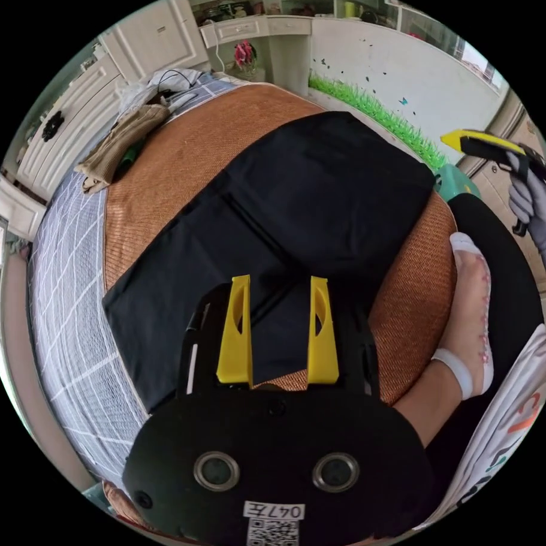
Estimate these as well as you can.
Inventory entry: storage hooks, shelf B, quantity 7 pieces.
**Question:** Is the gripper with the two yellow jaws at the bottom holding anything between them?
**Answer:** No, its yellow jaws are open and don't appear to be gripping anything.

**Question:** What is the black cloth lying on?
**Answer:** The black cloth is lying on a brown woven mat.

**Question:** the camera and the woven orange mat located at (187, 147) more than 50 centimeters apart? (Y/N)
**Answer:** Y

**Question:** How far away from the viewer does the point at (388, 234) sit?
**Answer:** 40 centimeters

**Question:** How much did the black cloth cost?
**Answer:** The photo can't show what the cloth cost, so I can't tell.

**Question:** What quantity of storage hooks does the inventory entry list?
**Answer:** 7 pieces

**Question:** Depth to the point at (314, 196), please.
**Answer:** 45 centimeters

